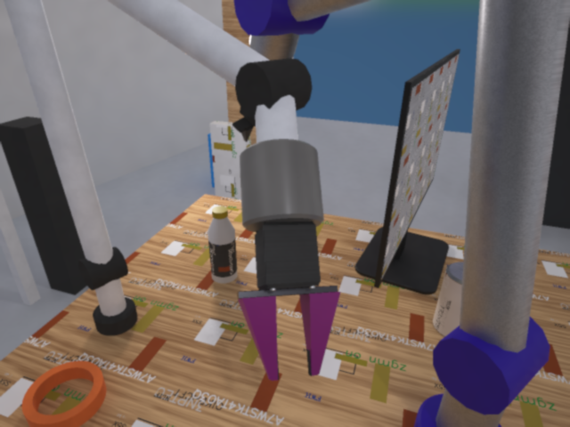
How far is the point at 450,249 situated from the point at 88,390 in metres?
0.778

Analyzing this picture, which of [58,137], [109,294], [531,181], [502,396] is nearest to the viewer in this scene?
[531,181]

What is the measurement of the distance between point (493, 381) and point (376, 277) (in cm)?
25.7

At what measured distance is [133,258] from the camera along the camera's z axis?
0.864 m

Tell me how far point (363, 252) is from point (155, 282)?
0.455 m

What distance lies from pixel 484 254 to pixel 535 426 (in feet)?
1.109

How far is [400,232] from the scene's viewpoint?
0.696 meters

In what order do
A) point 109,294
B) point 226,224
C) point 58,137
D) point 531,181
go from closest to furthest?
1. point 531,181
2. point 58,137
3. point 109,294
4. point 226,224

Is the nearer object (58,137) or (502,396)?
(502,396)

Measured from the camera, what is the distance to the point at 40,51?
488mm

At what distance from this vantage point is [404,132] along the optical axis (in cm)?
51.1

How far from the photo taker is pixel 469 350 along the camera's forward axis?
0.388 metres

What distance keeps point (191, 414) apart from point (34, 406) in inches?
8.39

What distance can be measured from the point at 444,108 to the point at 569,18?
607 millimetres

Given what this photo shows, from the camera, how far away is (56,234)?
185.2cm

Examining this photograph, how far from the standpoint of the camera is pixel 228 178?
7.507 ft

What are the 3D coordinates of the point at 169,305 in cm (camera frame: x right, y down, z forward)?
(-21.7, 17.4, 72.9)

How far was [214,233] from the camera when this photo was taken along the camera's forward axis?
29.14 inches

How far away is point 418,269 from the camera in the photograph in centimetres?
82.2

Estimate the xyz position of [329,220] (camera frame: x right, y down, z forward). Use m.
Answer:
(0.117, 0.018, 1.030)

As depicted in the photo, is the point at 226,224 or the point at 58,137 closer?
the point at 58,137

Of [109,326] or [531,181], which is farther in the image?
[109,326]

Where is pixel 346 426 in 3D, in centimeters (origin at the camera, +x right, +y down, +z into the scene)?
(8.4, 28.8, 52.3)
